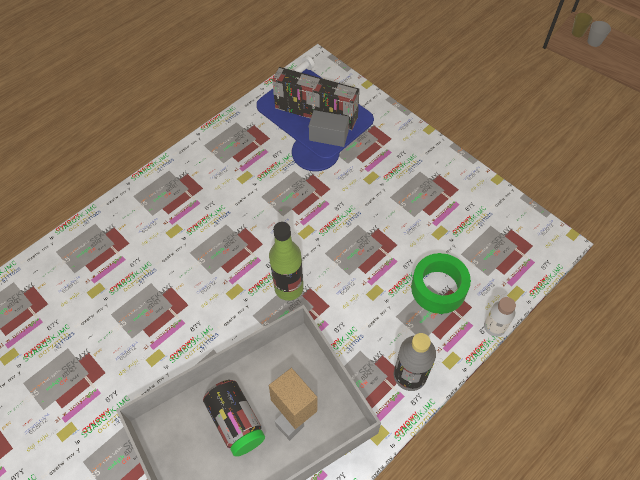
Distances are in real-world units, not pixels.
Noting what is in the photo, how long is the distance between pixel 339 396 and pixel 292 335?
0.15 meters

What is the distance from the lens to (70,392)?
1222mm

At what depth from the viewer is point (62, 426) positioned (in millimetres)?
1191

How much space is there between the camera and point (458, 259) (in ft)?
4.26

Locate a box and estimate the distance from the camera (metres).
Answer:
(293, 398), 1.099 metres

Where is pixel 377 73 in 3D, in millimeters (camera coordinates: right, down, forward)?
(242, -701, 2732)

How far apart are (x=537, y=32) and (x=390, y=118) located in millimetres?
1636

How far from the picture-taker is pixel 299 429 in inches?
46.01

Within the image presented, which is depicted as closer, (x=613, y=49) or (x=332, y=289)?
(x=332, y=289)

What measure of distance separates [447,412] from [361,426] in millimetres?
915

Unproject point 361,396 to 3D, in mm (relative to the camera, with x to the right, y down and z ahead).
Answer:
(73, 274, 1136)

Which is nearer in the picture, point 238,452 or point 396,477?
point 238,452

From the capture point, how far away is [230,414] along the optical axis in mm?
1126

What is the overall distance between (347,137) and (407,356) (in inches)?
18.85

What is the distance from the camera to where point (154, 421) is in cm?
119.0

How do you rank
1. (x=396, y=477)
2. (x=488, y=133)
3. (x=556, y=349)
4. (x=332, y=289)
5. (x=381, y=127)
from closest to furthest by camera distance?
(x=332, y=289)
(x=381, y=127)
(x=396, y=477)
(x=556, y=349)
(x=488, y=133)

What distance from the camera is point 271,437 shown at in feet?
3.85

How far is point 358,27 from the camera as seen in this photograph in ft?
9.42
